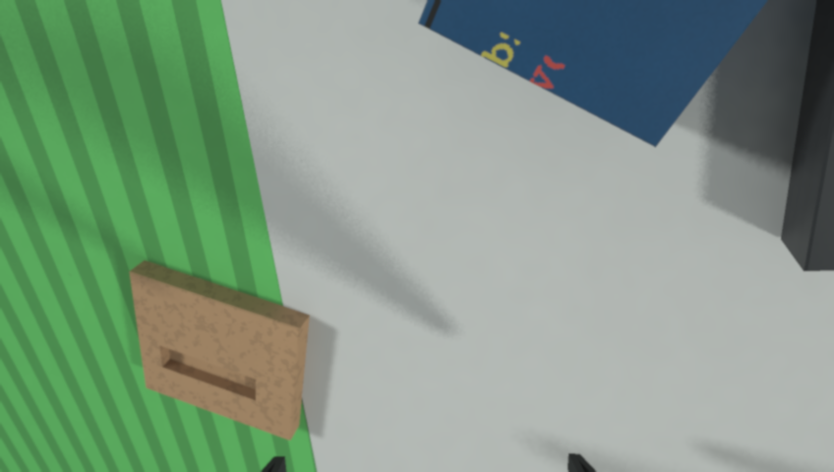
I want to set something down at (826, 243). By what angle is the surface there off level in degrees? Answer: 0
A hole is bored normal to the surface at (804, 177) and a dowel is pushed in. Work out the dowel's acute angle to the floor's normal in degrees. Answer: 90
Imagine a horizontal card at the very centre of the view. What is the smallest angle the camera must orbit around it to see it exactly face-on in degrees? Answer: 33
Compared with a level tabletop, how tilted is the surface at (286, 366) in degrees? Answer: 0
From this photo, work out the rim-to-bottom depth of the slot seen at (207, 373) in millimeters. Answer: 5
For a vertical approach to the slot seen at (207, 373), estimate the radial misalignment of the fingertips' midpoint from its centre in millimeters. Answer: 103
